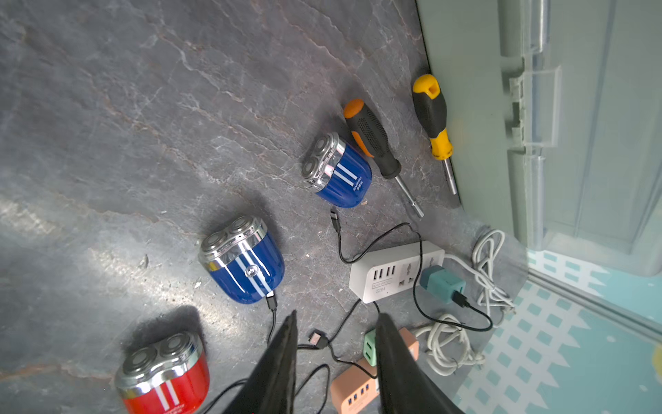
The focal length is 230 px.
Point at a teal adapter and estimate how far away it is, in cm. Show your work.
Position in the image: (440, 282)
Edge pixels: (433, 295), (449, 271)
Size in the image = sqrt((449 - 433)^2 + (295 - 271)^2) = 29 px
Real size: about 3.9 cm
Distance from the camera = focal length * real size / size in the image = 230 * 3.9 / 29 = 30.9 cm
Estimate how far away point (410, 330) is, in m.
0.430
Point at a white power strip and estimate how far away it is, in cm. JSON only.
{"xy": [382, 275], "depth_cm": 29.2}
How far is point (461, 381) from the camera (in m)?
0.669
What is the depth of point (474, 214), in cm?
38.2
